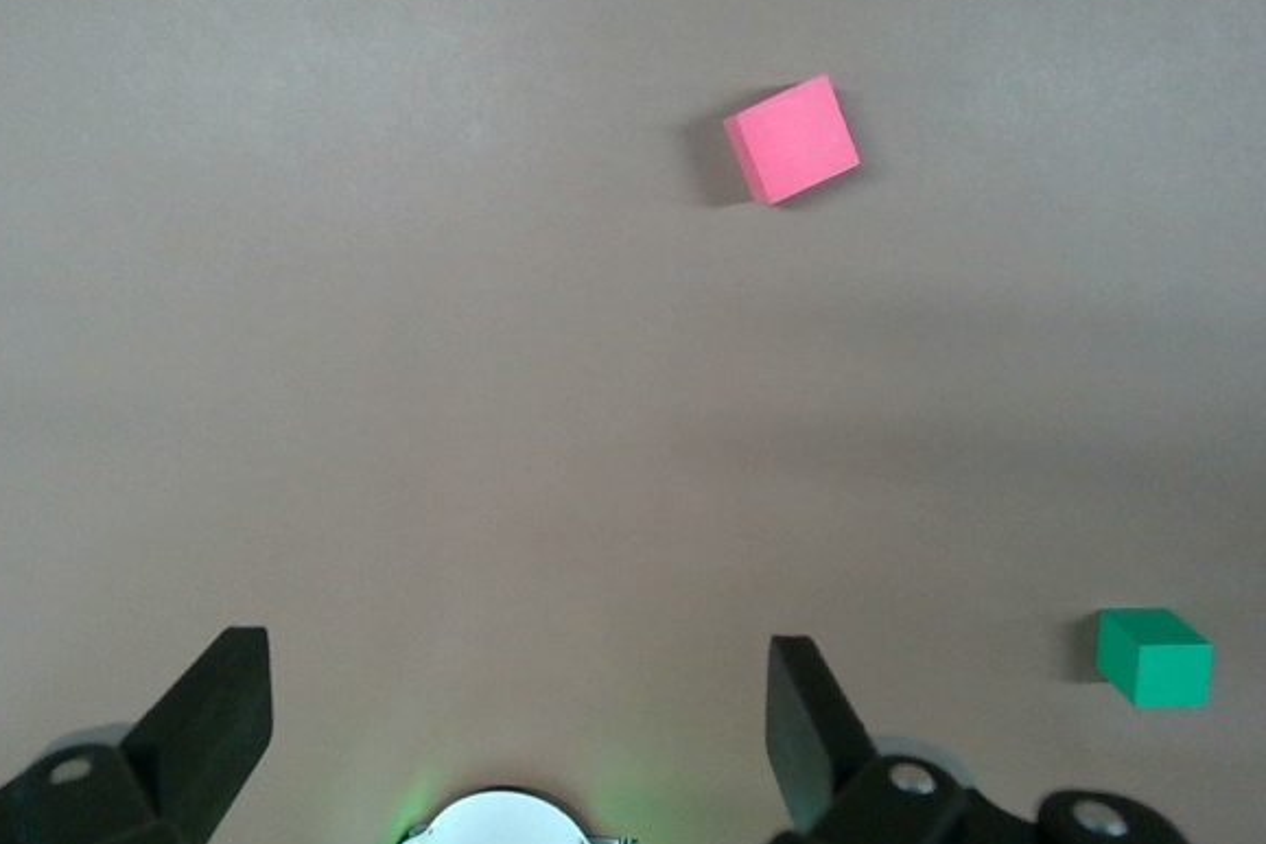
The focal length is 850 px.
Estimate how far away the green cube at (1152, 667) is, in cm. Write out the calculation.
Physical size ≈ 7.1 cm
Opposite edges: (1152, 608), (1152, 707)
Apparent size = 707 − 608 = 99 px
Depth = focal length × physical size ÷ apparent size = 850 × 7.1 ÷ 99 = 61.0 cm
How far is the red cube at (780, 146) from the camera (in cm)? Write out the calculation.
Physical size ≈ 6.7 cm
Opposite edges: (740, 163), (845, 120)
Apparent size = √((845 − 740)² + (163 − 120)²) = 113 px
Depth = focal length × physical size ÷ apparent size = 850 × 6.7 ÷ 113 = 50.4 cm
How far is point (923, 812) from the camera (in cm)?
9.8
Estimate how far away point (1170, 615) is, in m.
0.626
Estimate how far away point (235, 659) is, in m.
0.137
